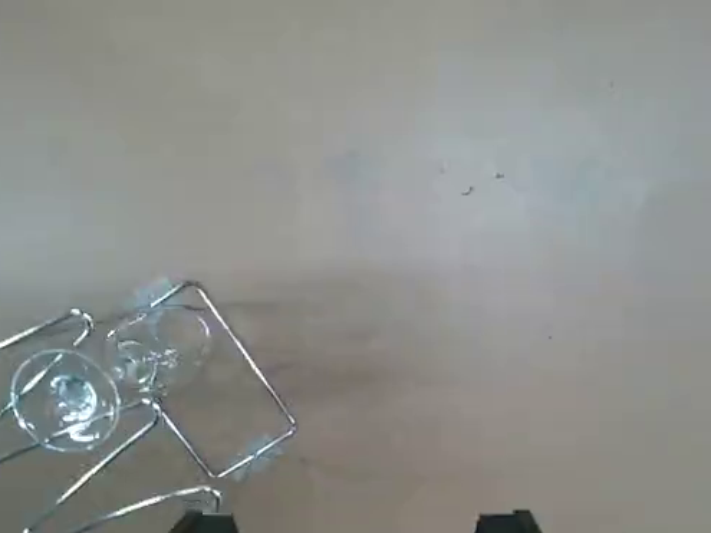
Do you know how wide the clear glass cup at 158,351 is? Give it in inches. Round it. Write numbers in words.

five inches

